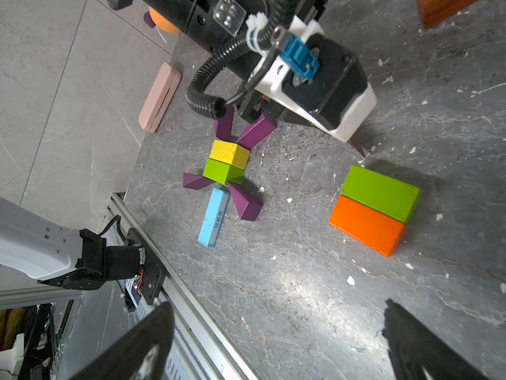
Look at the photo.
Please give the three-axis offset from the jaws to the green brick at (392,197).
=> right 0.091 meters, up 0.002 meters, forward 0.098 meters
Which way should I jog the tool to line it up with the orange block at (368,226), left or right?
=> right
distance gripper fingertips→the yellow brick at (229,153)?
=> about 0.257 meters
